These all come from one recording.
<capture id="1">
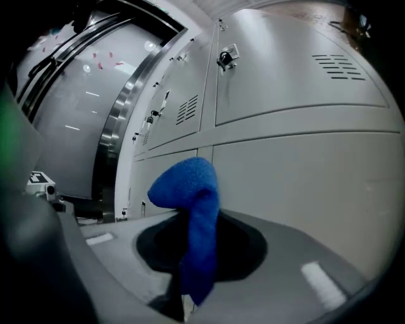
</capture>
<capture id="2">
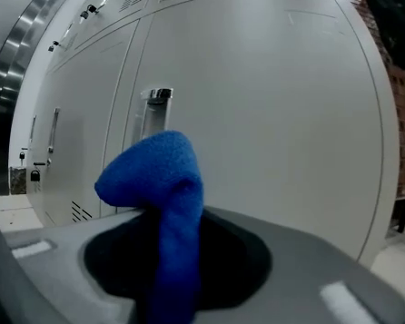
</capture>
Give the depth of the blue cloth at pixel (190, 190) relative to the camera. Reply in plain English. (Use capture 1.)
About 84 mm from the camera.
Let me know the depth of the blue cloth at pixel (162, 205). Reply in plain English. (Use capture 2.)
The depth is 86 mm.
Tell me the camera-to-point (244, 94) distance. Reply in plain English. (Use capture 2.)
Looks like 106 mm.
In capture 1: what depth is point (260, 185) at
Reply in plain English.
About 87 mm.
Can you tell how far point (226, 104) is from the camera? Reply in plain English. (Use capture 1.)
135 mm.
